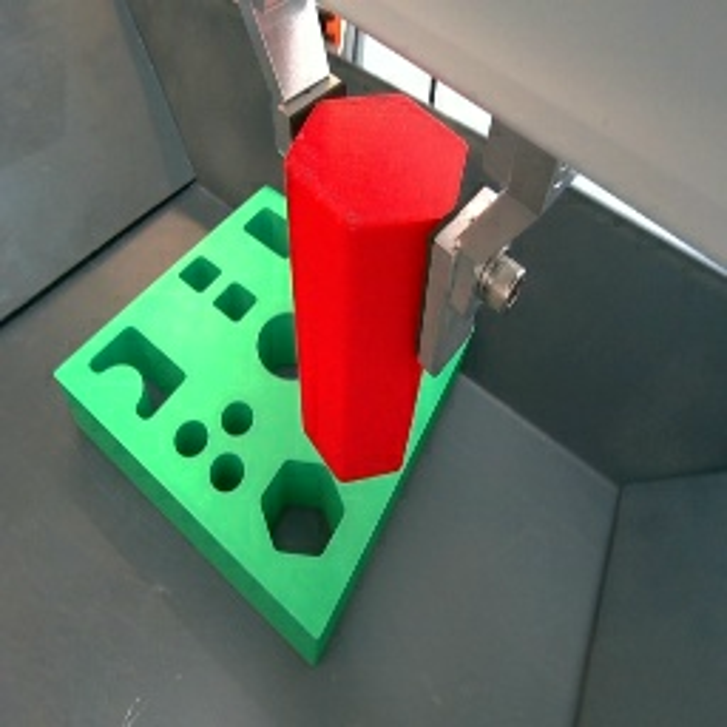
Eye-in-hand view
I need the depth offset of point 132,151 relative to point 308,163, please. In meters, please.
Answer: 0.330 metres
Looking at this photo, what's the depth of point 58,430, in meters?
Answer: 0.339 metres
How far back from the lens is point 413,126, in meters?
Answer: 0.142 metres
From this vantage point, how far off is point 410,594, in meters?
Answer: 0.312 metres
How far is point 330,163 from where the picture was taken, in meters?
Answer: 0.130 metres
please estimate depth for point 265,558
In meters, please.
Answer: 0.262 metres
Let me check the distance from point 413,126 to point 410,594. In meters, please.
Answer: 0.248 metres
